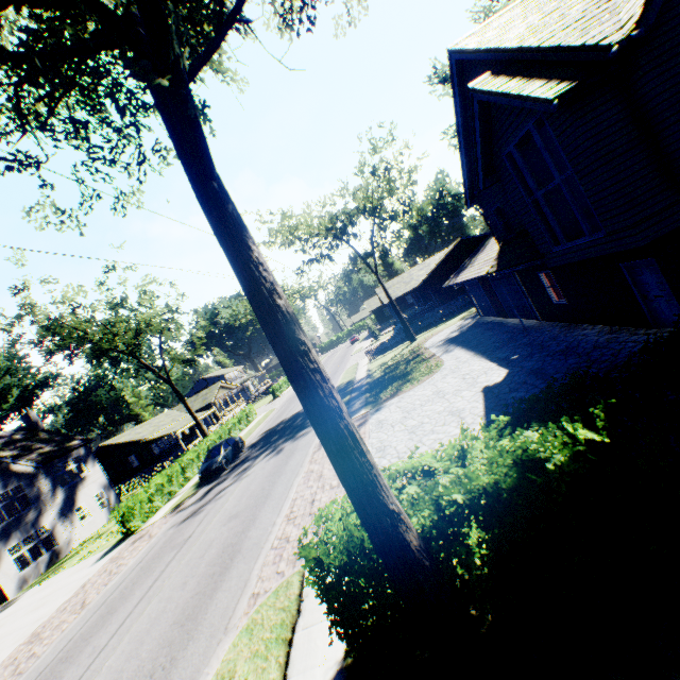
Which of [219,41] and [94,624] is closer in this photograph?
[219,41]

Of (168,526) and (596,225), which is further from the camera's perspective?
(168,526)

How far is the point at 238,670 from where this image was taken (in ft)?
20.9

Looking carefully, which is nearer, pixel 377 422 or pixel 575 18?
pixel 575 18

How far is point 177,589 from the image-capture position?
10891mm

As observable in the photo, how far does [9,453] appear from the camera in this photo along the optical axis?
1080 inches

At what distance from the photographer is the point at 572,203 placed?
9.05m

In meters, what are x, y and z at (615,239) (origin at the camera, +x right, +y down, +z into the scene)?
(6.74, -2.45, 8.31)

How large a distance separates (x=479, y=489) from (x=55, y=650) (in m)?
15.7

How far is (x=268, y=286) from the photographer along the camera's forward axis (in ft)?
14.8

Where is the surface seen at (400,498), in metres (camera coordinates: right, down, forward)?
(0.92, 2.43, 5.21)

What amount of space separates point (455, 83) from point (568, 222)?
6629mm

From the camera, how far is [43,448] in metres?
28.8

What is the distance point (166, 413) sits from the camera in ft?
184

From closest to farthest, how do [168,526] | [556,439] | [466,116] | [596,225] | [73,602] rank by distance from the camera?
[556,439] < [596,225] < [466,116] < [73,602] < [168,526]

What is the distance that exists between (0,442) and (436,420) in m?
36.5

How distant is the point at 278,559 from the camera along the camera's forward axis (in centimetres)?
932

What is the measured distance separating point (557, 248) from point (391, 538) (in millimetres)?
10424

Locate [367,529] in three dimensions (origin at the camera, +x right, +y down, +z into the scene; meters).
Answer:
(0.35, 2.47, 4.43)

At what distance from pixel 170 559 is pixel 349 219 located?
2849cm

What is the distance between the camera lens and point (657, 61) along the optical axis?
688cm

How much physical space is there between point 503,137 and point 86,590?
24.4m

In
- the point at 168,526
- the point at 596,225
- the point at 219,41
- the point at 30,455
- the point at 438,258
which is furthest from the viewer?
the point at 438,258
